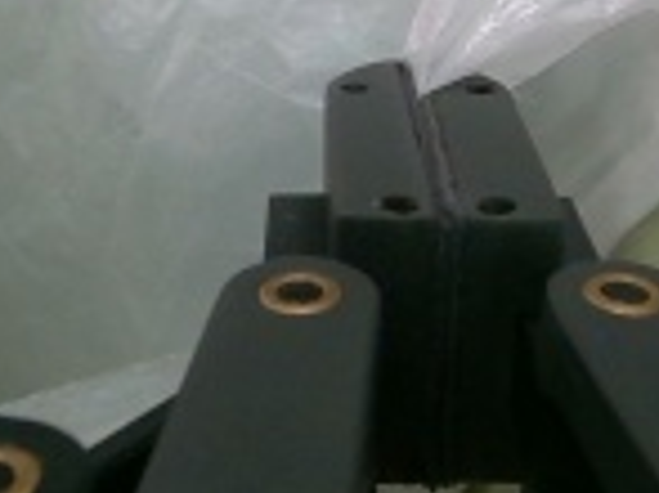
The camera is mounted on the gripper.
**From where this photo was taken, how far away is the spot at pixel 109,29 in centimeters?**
17.5

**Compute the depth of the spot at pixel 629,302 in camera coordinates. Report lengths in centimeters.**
7.7

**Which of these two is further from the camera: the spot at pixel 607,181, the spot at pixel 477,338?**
spot at pixel 607,181

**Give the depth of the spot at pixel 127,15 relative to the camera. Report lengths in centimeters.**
17.3

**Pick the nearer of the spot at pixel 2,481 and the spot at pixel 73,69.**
spot at pixel 2,481

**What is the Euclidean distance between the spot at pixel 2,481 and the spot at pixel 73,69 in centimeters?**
13.0

